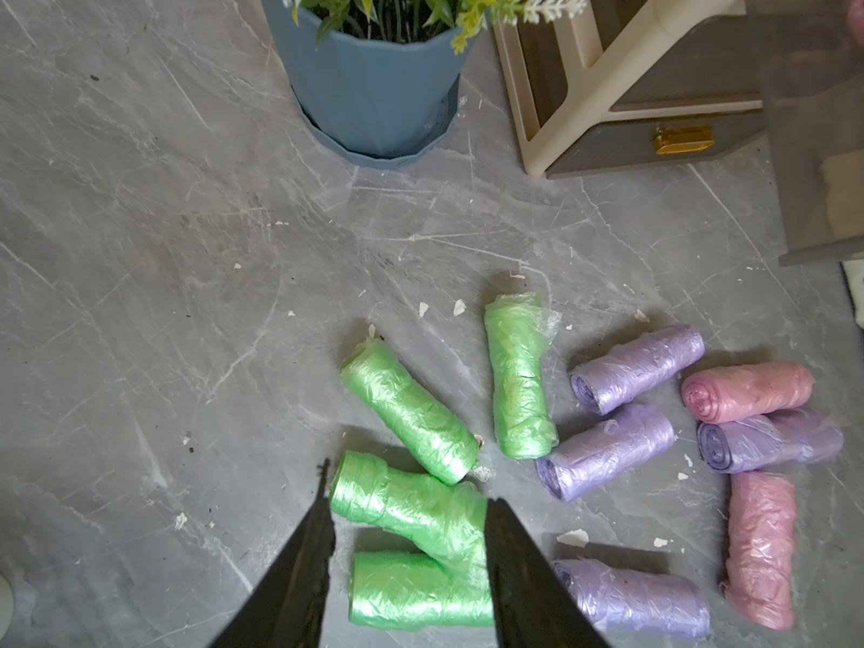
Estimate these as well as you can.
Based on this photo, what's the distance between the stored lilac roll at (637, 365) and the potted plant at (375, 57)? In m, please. 0.26
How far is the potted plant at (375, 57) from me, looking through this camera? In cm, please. 17
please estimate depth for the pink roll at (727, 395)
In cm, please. 28
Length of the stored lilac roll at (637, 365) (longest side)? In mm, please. 104
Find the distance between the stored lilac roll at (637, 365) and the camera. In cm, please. 27
